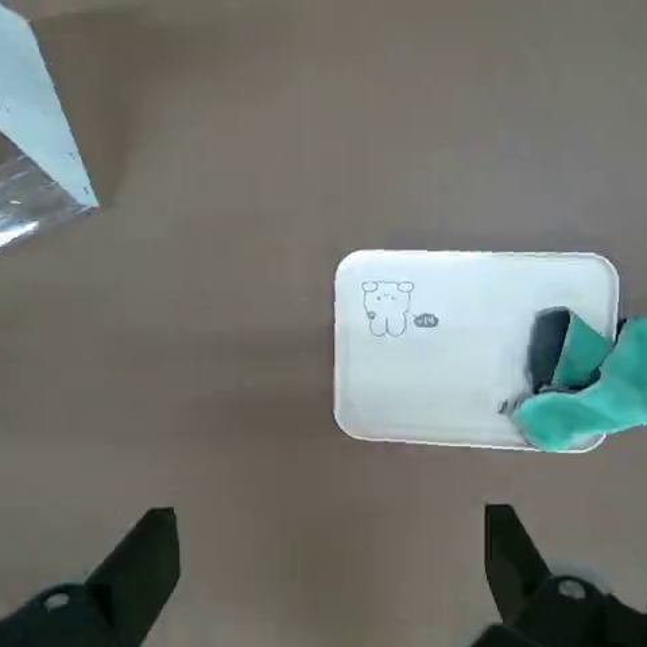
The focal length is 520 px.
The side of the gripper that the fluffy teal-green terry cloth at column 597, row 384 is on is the right.
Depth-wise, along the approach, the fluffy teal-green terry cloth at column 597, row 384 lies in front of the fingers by 36.8 centimetres.
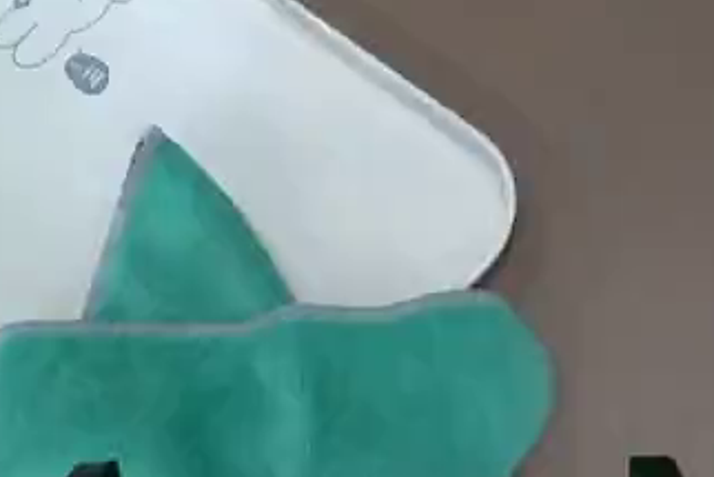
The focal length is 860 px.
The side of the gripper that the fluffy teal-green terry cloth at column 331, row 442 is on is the left.
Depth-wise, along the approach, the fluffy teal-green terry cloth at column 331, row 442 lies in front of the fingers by 10.1 centimetres.
